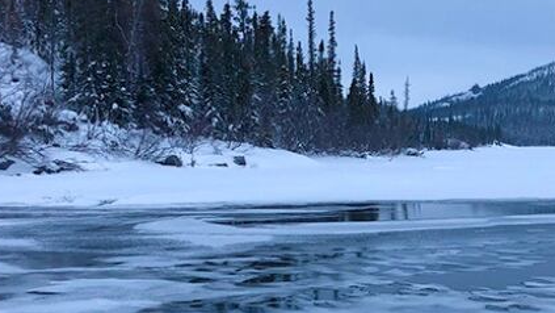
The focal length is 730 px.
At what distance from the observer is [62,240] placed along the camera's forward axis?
1634cm

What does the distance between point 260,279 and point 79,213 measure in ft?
39.4

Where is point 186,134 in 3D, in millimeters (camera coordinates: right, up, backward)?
(-5292, 1304, -44377)

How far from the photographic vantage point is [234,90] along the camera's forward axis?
60.6 metres

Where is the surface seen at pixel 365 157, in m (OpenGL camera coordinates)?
(8.25, -0.08, -68.40)

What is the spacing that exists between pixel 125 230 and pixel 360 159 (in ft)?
157

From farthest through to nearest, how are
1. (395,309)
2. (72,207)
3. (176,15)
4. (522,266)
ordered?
(176,15) → (72,207) → (522,266) → (395,309)

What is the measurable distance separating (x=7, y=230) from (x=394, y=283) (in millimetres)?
10731

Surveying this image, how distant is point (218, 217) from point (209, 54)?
41.1m

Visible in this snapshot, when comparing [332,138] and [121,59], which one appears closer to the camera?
[121,59]

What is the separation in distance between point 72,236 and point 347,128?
190 ft

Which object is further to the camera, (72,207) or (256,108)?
(256,108)

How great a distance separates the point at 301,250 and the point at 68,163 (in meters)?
21.9

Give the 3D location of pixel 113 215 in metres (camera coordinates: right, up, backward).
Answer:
(-4.59, -1.64, -21.60)

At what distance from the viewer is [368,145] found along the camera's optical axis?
74834 millimetres

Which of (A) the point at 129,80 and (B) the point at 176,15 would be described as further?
(B) the point at 176,15

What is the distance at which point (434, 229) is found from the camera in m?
17.2

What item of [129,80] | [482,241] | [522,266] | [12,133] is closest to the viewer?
[522,266]

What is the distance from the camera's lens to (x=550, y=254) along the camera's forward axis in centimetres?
1335

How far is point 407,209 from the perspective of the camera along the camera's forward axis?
73.3ft

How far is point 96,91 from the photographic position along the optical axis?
4775cm

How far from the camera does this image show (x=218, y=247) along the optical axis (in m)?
14.8

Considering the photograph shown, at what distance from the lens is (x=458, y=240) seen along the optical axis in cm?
1533
